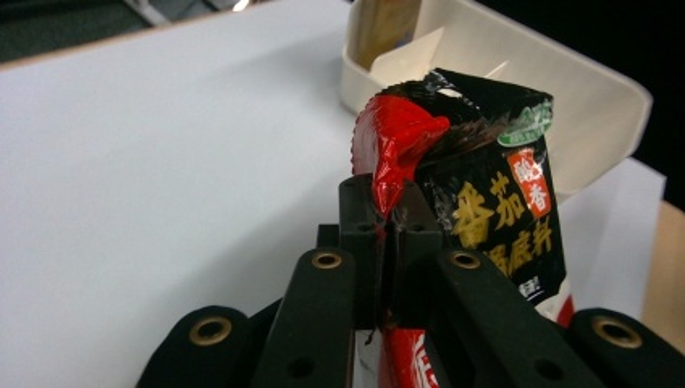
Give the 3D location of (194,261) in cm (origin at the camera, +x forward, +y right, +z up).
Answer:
(21.5, -9.1, -4.1)

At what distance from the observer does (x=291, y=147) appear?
0.967 feet

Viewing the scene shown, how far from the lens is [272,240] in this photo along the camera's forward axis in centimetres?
23.6

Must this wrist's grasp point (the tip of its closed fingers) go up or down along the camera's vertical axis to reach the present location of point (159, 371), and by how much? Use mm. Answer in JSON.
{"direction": "down", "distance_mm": 18}

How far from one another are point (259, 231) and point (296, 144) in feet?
0.304

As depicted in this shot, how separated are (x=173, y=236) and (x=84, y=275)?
50 mm

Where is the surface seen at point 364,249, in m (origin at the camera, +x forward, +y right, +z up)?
(0.079, 0.005, -0.012)

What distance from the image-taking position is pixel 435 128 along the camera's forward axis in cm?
9.5

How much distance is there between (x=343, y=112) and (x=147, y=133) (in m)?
0.170

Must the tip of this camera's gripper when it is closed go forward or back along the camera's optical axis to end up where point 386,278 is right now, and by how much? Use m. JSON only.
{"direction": "back", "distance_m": 0.029}

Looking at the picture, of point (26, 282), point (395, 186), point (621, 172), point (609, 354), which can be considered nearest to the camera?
point (609, 354)

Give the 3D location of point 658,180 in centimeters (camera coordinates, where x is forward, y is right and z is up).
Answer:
(37.6, 34.1, 1.6)

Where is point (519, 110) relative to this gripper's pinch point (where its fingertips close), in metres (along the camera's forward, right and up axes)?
(0.009, 0.052, 0.037)

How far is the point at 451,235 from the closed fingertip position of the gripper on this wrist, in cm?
3.0

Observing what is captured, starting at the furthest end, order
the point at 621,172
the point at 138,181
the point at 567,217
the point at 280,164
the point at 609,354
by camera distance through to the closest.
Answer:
1. the point at 621,172
2. the point at 567,217
3. the point at 280,164
4. the point at 138,181
5. the point at 609,354

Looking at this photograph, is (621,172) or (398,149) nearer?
(398,149)

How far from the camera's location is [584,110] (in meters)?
0.319

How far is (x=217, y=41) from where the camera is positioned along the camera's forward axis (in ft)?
1.233

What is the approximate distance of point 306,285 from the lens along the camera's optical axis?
0.065 m

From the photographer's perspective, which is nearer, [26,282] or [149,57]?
[26,282]

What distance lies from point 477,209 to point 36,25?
1.843 m

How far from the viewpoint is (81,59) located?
314mm

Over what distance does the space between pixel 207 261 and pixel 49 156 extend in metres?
0.141

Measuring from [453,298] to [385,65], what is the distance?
0.915 feet

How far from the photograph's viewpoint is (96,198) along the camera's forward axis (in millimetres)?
229

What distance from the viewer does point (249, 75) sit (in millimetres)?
348
